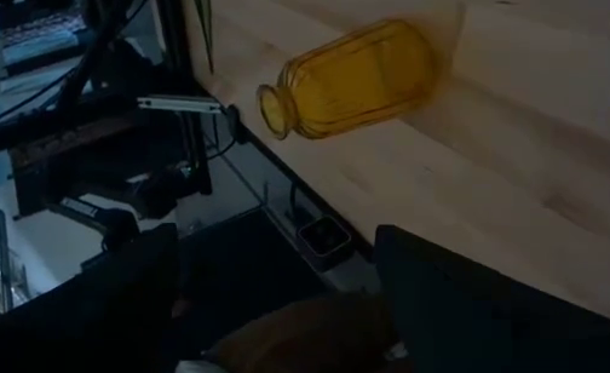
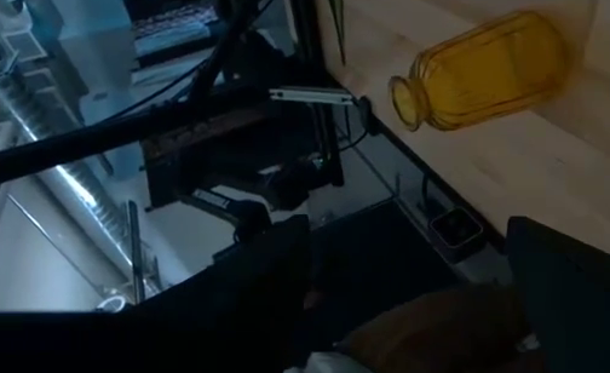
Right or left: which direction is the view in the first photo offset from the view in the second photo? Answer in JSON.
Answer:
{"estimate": "right"}
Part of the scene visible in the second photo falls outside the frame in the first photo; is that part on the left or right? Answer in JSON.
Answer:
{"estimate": "left"}
